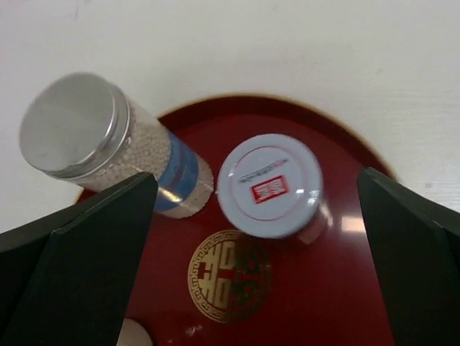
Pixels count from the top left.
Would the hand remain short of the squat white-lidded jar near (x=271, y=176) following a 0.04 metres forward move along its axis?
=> no
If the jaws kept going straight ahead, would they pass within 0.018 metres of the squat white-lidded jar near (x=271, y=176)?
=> no
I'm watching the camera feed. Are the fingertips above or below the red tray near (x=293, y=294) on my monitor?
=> above
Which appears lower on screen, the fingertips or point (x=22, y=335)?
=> point (x=22, y=335)
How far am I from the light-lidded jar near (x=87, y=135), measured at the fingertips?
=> 0.092 metres
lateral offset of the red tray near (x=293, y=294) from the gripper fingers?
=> right 0.025 metres
